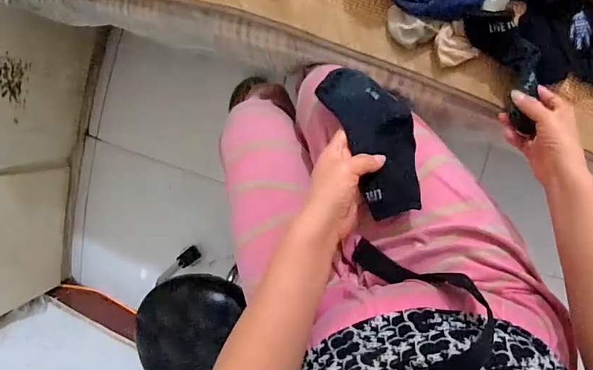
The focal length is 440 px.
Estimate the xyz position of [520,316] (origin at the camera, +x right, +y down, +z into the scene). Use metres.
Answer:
(0.224, 0.139, 0.396)

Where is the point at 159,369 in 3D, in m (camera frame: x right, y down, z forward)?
(-0.297, 0.376, 0.828)

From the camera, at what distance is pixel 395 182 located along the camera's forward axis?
450 mm

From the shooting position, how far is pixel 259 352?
0.37m

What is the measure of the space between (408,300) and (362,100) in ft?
0.72

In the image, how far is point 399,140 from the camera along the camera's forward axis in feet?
1.52

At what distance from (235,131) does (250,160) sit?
0.05 m

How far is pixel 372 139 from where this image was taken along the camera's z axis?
469 millimetres

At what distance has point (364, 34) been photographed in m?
0.52

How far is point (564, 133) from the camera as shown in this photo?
1.279ft

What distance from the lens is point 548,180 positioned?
40.4 centimetres

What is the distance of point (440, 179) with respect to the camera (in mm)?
468

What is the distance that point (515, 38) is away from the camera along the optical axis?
0.46 meters

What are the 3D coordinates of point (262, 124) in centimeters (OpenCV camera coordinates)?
(-4.5, -7.9, 57.5)
